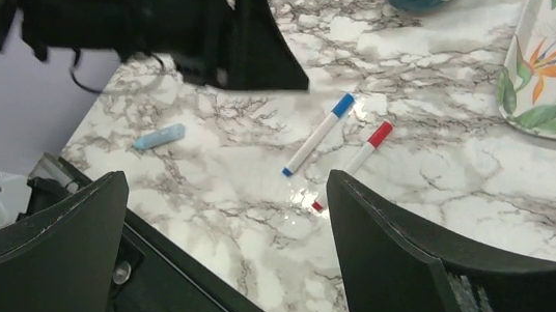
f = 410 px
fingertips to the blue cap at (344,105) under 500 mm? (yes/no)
Yes
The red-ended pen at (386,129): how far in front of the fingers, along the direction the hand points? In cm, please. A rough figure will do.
It's 20 cm.
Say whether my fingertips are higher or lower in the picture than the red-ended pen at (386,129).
The fingertips are lower in the picture.
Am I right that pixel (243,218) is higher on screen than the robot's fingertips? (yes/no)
No.
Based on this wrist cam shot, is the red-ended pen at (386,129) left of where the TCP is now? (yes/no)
No
